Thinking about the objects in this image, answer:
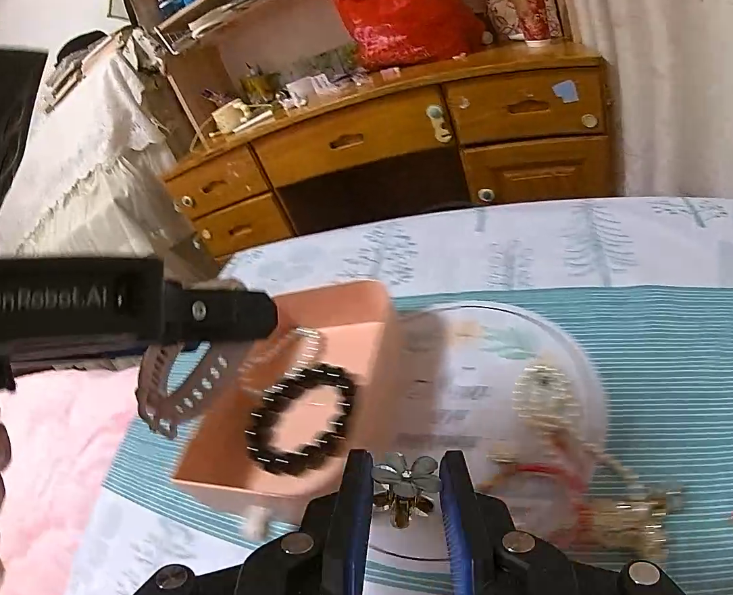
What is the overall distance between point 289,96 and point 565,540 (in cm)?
129.9

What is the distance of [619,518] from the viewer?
6.11 inches

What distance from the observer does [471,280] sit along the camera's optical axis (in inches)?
13.27

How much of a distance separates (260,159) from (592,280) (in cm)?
94.4

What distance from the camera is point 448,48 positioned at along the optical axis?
0.894 m

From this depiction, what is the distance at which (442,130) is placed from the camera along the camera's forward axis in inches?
33.97

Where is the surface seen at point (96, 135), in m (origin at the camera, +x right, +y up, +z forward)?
(-0.923, 0.592, 1.125)

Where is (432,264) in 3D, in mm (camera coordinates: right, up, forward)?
(59, 31, 373)

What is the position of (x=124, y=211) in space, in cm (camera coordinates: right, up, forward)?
(-77.3, 30.3, 115.1)

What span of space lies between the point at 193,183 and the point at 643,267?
1166mm

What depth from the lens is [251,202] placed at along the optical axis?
1128mm

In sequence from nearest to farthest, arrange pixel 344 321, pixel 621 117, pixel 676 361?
pixel 676 361, pixel 344 321, pixel 621 117

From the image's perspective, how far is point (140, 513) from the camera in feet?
0.901

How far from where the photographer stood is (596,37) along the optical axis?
0.663 meters

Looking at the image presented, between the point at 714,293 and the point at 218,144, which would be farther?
the point at 218,144

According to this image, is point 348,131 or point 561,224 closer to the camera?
point 561,224

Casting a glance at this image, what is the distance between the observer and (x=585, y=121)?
2.431 ft

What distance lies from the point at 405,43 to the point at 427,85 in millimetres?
198

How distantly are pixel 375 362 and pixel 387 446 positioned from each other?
0.174 feet

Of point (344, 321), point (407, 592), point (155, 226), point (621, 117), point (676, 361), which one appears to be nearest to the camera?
point (407, 592)

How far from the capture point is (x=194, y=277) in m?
1.341

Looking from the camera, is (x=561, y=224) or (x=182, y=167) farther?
(x=182, y=167)

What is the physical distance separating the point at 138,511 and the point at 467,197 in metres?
0.988
